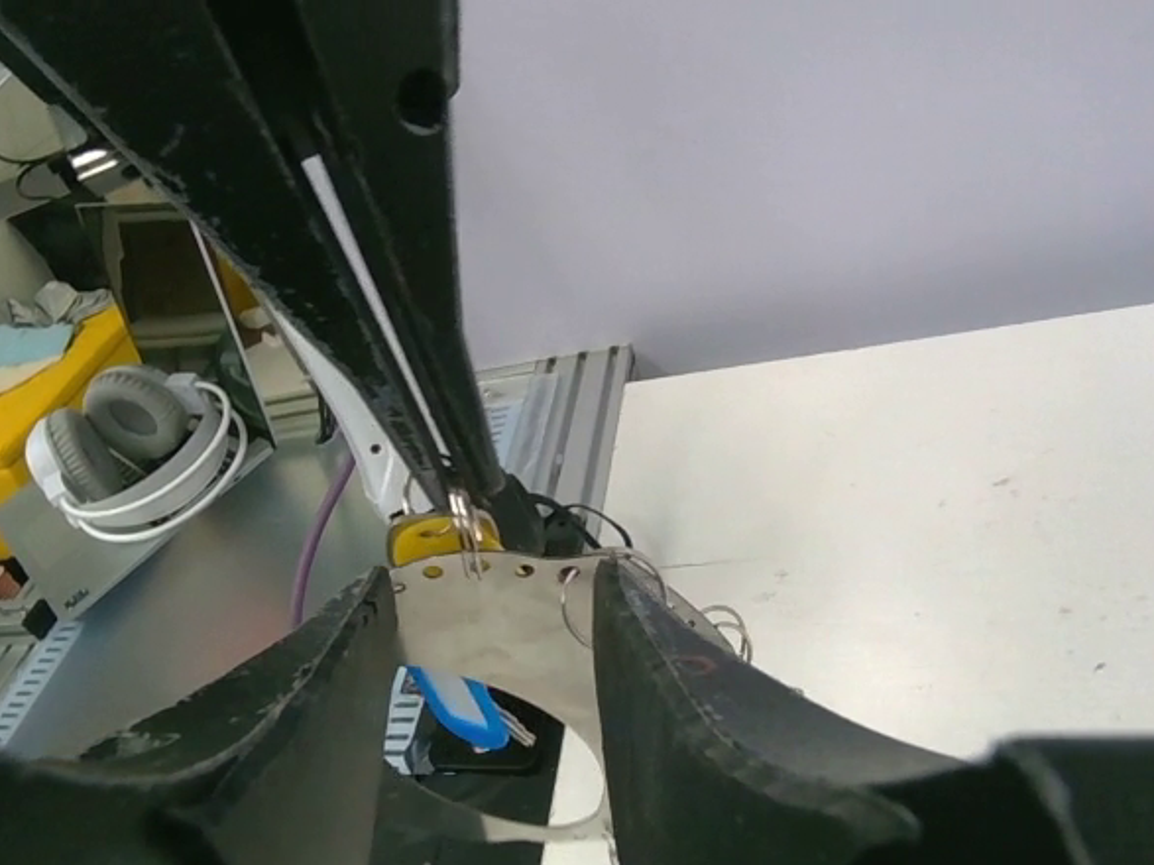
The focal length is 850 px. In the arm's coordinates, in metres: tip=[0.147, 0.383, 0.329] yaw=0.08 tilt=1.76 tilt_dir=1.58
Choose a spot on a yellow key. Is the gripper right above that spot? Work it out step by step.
Yellow key: pixel (423, 537)
Going straight down, the gripper lands at: (493, 580)
Offset right in the picture ≈ -0.017 m
Offset up in the picture ≈ 0.023 m
Picture right, in the arm's axes = (cos(yaw), sin(yaw)) = (cos(0.08), sin(0.08)) = (0.997, 0.080)
Picture up, in the arm's axes = (-sin(yaw), cos(yaw)) = (-0.080, 0.997)
Move = offset right × picture right + offset up × picture up = -0.017 × (0.997, 0.080) + 0.023 × (-0.080, 0.997) = (-0.019, 0.022) m
New position = tip + move = (0.147, 0.383) + (-0.019, 0.022) = (0.128, 0.405) m
Length of the move = √((-0.019)² + 0.022²) = 0.029 m
Lined up (within 0.02 m)? 0.029 ≥ 0.02, so no
